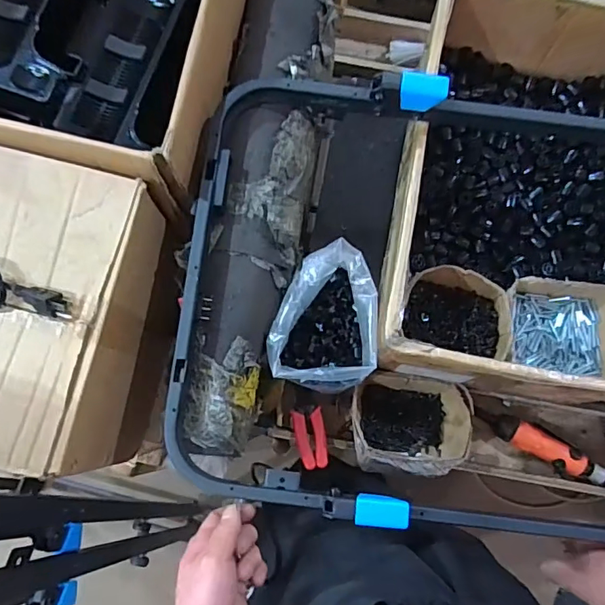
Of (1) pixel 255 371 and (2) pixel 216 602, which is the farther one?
(1) pixel 255 371

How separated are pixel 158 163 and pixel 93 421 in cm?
29.3

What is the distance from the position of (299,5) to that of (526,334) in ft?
1.809

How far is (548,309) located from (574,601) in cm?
48.0

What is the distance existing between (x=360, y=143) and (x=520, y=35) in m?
0.279

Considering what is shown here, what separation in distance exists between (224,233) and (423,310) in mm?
320

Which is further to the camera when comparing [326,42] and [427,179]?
[427,179]

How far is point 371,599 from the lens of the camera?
1.304 ft

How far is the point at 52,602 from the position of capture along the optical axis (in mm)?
524

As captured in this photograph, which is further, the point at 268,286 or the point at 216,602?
the point at 268,286

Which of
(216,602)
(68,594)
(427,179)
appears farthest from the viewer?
(427,179)

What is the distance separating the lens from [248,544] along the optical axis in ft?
1.676

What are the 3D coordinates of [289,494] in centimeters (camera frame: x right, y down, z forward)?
(-1.4, 20.7, 51.8)

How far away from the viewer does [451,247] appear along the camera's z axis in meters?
0.782

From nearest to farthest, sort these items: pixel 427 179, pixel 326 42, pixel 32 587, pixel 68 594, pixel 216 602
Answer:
pixel 216 602 → pixel 32 587 → pixel 68 594 → pixel 326 42 → pixel 427 179

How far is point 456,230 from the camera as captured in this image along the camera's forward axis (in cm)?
78.5

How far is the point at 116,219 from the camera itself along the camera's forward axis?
0.570m

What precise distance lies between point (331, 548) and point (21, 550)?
327 millimetres

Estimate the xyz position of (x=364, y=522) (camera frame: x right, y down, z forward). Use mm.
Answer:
(62, 220, 477)

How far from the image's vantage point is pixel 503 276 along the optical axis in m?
0.762

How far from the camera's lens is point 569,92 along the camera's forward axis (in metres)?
0.835

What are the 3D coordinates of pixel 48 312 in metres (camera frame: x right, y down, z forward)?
(-0.270, 0.014, 0.544)

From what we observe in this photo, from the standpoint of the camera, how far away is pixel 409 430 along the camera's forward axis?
75.3 centimetres
